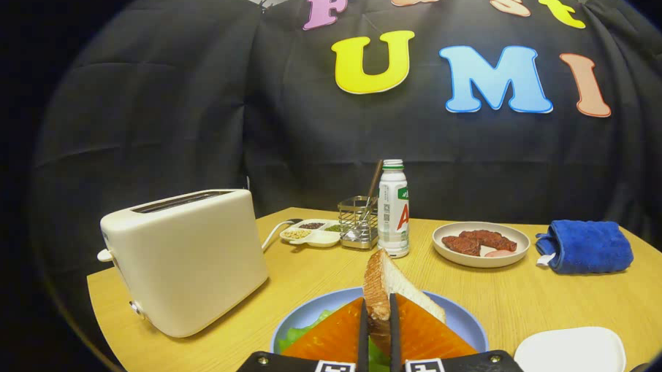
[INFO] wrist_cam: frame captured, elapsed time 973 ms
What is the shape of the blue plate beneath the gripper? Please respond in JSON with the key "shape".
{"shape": "round"}
Quick check: how far is the surface at x=352, y=230 from the surface at x=240, y=217? A rough figure will do.
It's about 26 centimetres.
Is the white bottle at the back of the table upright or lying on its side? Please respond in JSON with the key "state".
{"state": "upright"}
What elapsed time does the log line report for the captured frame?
973 ms
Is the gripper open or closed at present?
Closed on the bread
